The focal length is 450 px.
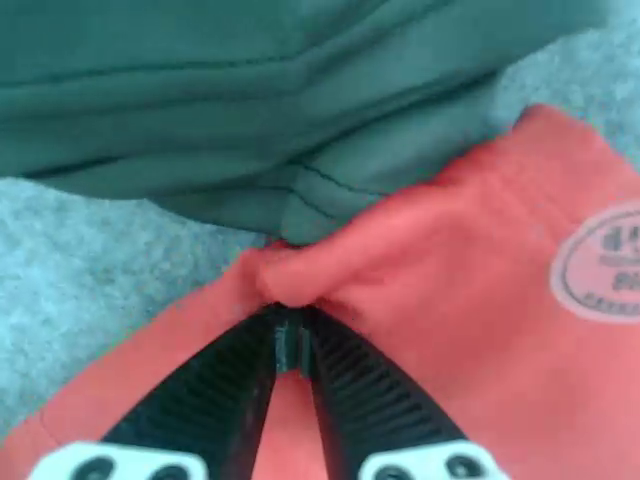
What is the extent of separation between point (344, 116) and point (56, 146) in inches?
1.88

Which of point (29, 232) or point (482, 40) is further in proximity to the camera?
point (29, 232)

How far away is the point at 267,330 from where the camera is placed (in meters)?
0.11

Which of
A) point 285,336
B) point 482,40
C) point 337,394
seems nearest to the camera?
point 482,40

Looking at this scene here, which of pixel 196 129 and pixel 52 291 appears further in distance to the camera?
pixel 52 291

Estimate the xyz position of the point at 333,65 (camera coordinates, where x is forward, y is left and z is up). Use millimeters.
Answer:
(69, -1, 27)

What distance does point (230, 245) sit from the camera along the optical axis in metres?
0.11

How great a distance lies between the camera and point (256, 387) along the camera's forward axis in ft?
0.32

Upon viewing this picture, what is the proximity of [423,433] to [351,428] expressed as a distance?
13 millimetres

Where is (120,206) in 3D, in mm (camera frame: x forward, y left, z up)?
(108, 50, 8)

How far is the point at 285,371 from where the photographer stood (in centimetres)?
11.9

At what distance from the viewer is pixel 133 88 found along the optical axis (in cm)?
6.5

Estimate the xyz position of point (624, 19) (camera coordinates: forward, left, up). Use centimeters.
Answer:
(9.6, -6.3, 4.7)

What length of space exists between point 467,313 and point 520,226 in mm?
26

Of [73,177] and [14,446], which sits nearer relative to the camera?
[73,177]

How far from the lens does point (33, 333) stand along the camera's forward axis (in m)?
0.12

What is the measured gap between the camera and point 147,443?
0.08 metres

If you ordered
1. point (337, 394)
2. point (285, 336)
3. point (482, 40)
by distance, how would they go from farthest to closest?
point (285, 336) > point (337, 394) > point (482, 40)

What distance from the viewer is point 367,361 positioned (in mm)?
104

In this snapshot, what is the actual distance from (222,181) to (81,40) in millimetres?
35

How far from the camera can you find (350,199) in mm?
89

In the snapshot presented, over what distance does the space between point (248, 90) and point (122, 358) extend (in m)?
0.09

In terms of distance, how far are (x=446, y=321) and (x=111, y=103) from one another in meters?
0.09
